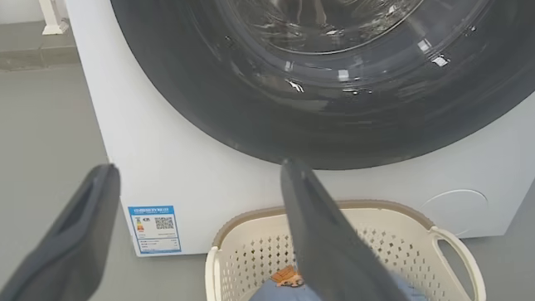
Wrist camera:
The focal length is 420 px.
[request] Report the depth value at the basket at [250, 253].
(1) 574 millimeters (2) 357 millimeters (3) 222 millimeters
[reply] (1) 574 millimeters
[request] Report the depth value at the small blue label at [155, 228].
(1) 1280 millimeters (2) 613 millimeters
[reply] (2) 613 millimeters
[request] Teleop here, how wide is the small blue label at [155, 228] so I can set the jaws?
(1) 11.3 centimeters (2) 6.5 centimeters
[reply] (2) 6.5 centimeters
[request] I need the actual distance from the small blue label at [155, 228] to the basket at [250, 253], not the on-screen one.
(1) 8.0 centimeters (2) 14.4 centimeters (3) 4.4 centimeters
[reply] (2) 14.4 centimeters
